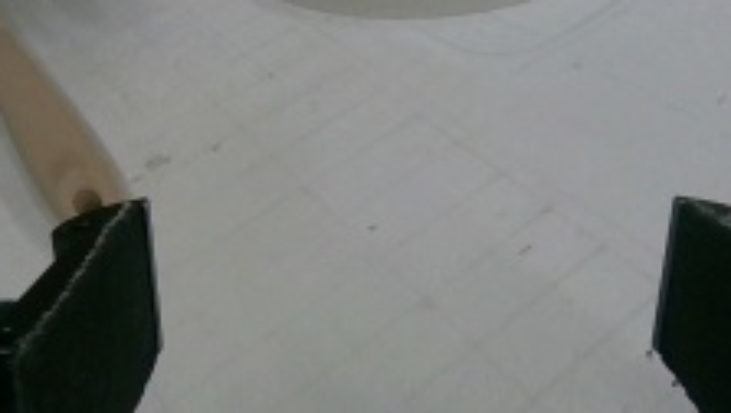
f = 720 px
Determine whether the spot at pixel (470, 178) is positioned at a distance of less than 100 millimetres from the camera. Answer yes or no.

no

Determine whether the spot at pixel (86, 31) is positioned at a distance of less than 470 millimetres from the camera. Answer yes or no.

yes

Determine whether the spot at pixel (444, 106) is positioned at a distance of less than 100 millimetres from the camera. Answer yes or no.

no

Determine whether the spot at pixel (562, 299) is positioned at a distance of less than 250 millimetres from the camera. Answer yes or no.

yes

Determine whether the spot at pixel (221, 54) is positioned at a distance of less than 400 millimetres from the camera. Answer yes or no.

yes

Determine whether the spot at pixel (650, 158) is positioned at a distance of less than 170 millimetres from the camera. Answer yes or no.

no

